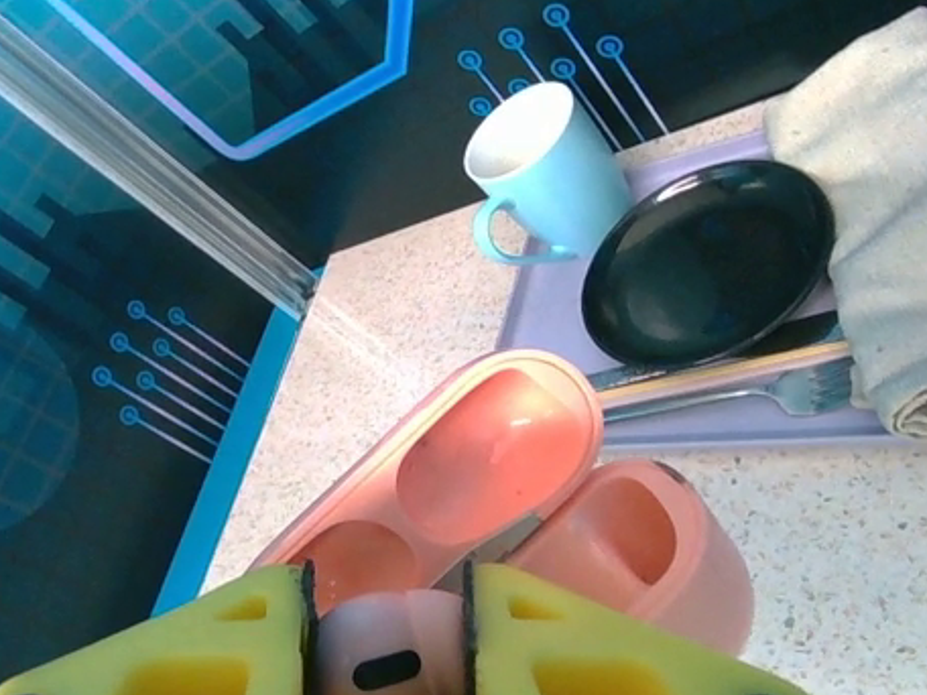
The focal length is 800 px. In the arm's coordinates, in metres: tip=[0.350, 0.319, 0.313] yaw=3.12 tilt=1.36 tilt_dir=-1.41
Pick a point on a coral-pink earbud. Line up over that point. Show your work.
Coral-pink earbud: pixel (381, 673)
Going straight down, the gripper lands: below the image
Error right in the image ≈ 0.005 m
Error up in the image ≈ -0.011 m (measured in the arm's xy plane; from this camera angle, the point appears above the landing spot)
Image right, in the arm's axes = (cos(yaw), sin(yaw)) = (cos(3.12), sin(3.12)) = (-1.000, 0.022)
Image up, in the arm's axes = (-sin(yaw), cos(yaw)) = (-0.022, -1.000)
Move = error right · image right + error up · image up = 0.005 · (-1.000, 0.022) + (-0.011) · (-0.022, -1.000) = (-0.005, 0.011) m
Goal = tip + move = (0.350, 0.319) + (-0.005, 0.011) = (0.345, 0.330) m
Length of the move = √((-0.005)² + 0.011²) = 0.012 m
Already lined up (within 0.02 m)? 0.012 < 0.02, so yes
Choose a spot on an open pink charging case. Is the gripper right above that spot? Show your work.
Open pink charging case: pixel (541, 494)
Going straight down, the gripper lands: below the image
Error right in the image ≈ 0.016 m
Error up in the image ≈ 0.016 m
Image right, in the arm's axes = (cos(yaw), sin(yaw)) = (cos(3.12), sin(3.12)) = (-1.000, 0.022)
Image up, in the arm's axes = (-sin(yaw), cos(yaw)) = (-0.022, -1.000)
Move = error right · image right + error up · image up = 0.016 · (-1.000, 0.022) + 0.016 · (-0.022, -1.000) = (-0.016, -0.016) m
Goal = tip + move = (0.350, 0.319) + (-0.016, -0.016) = (0.334, 0.303) m
Length of the move = √((-0.016)² + (-0.016)²) = 0.023 m
Lined up (within 0.02 m)? 0.023 ≥ 0.02, so no
